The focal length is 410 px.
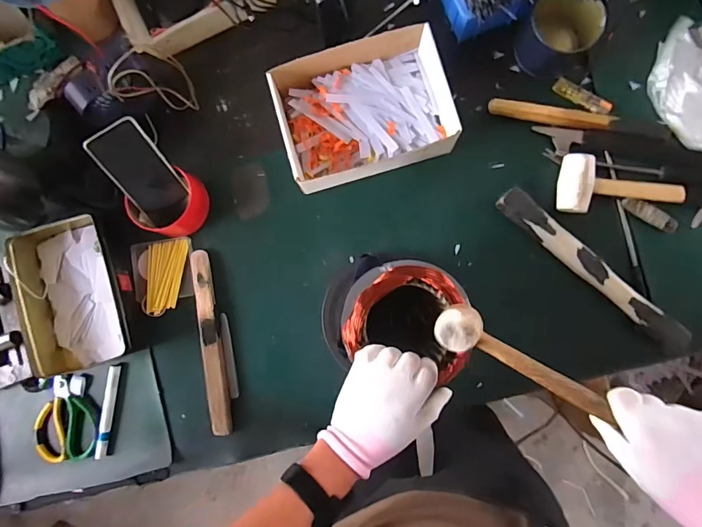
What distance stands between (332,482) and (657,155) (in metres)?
0.640

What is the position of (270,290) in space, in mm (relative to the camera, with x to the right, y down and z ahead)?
(-130, 44, 659)

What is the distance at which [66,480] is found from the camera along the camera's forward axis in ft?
2.157

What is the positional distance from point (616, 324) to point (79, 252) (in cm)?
82.3

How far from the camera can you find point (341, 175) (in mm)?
607

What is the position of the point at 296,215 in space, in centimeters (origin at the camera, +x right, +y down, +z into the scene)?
(-8.9, -7.7, 66.3)

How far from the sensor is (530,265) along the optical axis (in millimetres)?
635

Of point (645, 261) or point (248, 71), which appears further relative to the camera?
point (248, 71)

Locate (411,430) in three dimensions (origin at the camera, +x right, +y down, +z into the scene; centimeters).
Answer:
(6.4, 17.7, 44.2)

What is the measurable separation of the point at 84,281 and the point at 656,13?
0.986m

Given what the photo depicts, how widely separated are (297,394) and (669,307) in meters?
0.572

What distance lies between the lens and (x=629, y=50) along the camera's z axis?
2.138 feet

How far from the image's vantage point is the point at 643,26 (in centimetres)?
65.5

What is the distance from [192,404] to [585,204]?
26.48 inches

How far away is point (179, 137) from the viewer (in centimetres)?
66.2

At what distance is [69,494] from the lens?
0.652m

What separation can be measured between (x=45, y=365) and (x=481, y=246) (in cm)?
68.7

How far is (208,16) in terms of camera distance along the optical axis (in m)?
0.663

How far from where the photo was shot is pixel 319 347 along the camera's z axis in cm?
64.1

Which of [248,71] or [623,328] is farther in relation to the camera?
[248,71]
